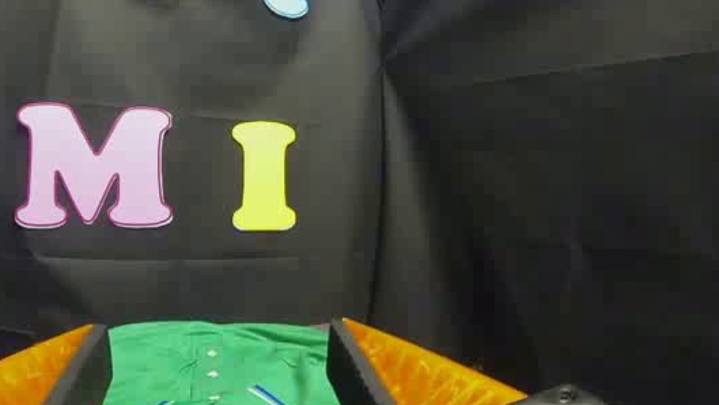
### Okay, pixel 358,177 versus pixel 515,21: which one's closer to the camera?
pixel 515,21

### Find the depth of pixel 165,0. I need it in inches.
35.7

### the depth at pixel 397,71, in inches?
42.5

### between pixel 547,41 and pixel 163,175 which is further from camera
pixel 163,175

### Estimate the distance from the camera to pixel 525,105. I need it in inches.
32.0

